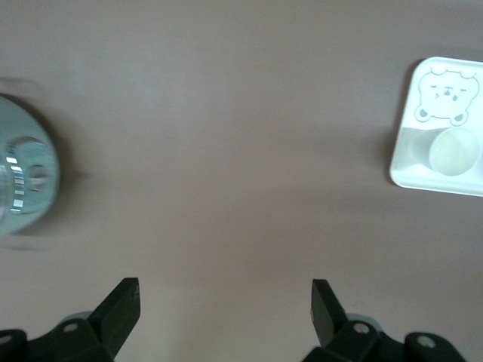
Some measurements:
From the end effector fingertips to the cream bear tray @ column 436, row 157 it is 42.3 centimeters.
